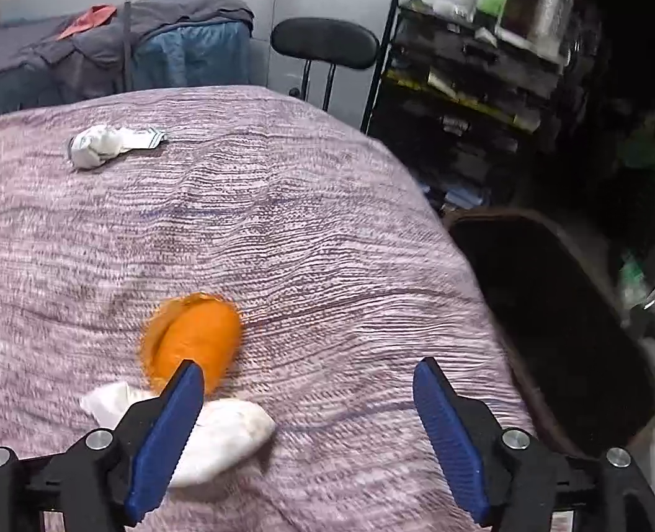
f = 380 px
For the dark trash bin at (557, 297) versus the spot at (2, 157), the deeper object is the dark trash bin at (557, 297).
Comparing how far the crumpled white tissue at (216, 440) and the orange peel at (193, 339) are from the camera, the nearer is the crumpled white tissue.
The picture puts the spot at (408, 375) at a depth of 177 mm.
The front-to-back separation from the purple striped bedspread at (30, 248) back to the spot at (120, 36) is 374 mm.
